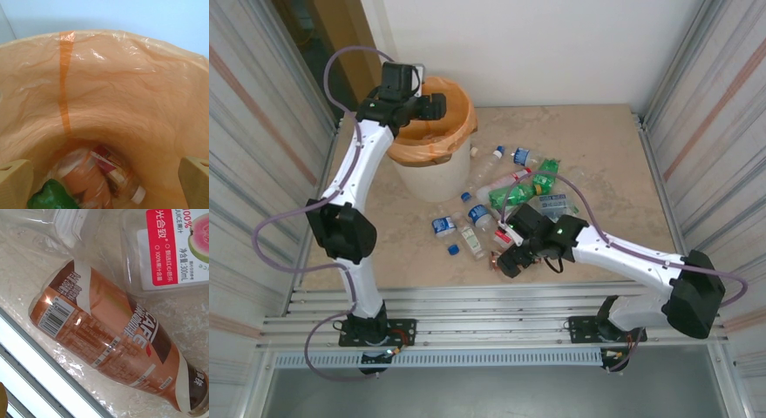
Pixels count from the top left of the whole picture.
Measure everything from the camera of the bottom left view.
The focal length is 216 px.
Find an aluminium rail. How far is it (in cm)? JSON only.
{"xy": [21, 349], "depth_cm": 19.9}
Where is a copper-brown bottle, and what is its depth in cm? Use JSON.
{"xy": [113, 349], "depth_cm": 13.6}
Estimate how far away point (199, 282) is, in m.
0.147
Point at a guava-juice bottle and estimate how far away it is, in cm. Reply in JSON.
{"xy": [206, 240], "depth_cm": 14.1}
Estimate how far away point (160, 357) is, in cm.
14.4
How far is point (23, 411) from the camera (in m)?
0.203
